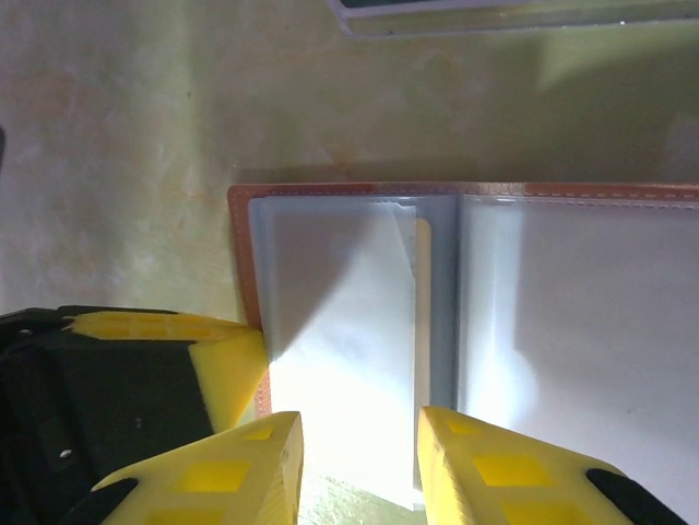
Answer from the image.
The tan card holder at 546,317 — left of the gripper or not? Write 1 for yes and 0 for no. 0
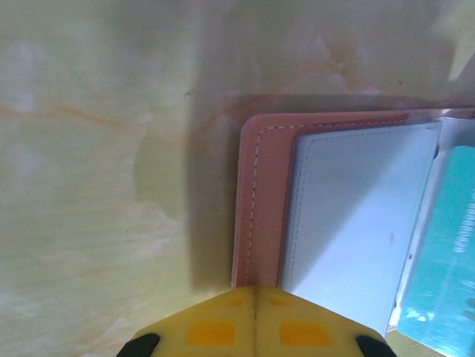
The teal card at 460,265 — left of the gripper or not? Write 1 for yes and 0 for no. 0
